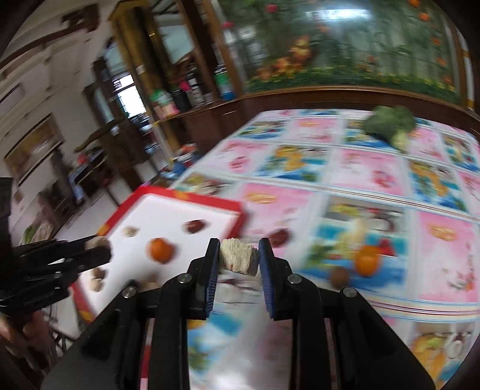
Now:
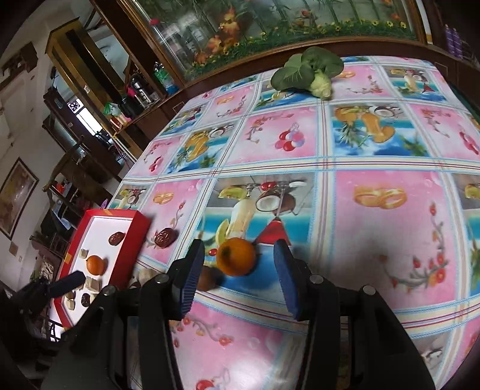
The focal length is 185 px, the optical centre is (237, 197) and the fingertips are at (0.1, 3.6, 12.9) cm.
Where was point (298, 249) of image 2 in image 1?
[404, 260]
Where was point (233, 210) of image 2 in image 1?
[348, 224]
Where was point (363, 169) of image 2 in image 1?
[433, 213]
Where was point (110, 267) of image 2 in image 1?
[184, 255]
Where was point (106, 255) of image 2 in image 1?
[176, 241]
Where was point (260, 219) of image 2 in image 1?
[373, 235]
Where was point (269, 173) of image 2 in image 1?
[374, 201]
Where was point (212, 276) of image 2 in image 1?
[338, 276]
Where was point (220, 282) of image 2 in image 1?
[347, 282]
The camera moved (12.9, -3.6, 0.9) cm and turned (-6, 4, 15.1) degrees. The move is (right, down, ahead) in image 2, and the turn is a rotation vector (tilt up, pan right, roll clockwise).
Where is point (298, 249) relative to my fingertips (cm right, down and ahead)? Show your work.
Same point in image 1: (404, 260)
Lens distortion: too large to triangulate
Estimated depth ≈ 13.9 cm
Right of the camera ≈ 4.9 cm
Down from the camera ≈ 4.2 cm
Offset = (right, down, depth) − fingertips = (4.9, 4.2, 13.9) − (0.1, 3.6, 12.9) = (4.8, 0.6, 1.0) cm
Would closing now pinch that exact spot? maybe
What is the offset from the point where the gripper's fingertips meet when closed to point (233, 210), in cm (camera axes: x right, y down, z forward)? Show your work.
Same point in image 1: (348, 224)
Lens distortion: too large to triangulate
Estimated depth ≈ 19.7 cm
Right of the camera = (x − centre x) × depth / focal length = (233 − 237) × 19.7 / 185 = -0.4 cm
Down from the camera = (y − centre y) × depth / focal length = (210 − 197) × 19.7 / 185 = 1.4 cm
Offset = (right, down, depth) − fingertips = (-0.4, 1.4, 19.7) − (0.1, 3.6, 12.9) = (-0.5, -2.2, 6.8) cm
Would closing now pinch that exact spot? no
